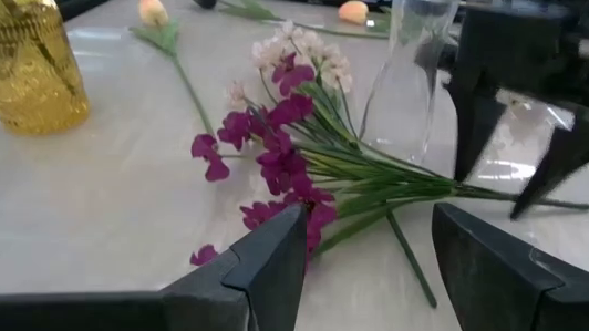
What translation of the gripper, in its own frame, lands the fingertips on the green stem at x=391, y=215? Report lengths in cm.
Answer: Shift 3.0 cm right, 7.7 cm down and 14.4 cm forward.
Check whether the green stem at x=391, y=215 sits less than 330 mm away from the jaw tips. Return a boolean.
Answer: True
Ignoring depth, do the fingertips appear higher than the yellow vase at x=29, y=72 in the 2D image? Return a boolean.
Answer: False.
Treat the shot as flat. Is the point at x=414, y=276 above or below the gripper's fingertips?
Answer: The point at x=414, y=276 appears below the gripper's fingertips in the shot.
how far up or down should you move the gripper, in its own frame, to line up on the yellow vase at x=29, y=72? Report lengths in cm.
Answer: It's 2.4 cm up in the gripper's frame.
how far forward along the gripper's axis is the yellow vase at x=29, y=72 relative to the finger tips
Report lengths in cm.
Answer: 18.3 cm forward.
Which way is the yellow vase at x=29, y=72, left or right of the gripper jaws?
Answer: Going by the photo, left.
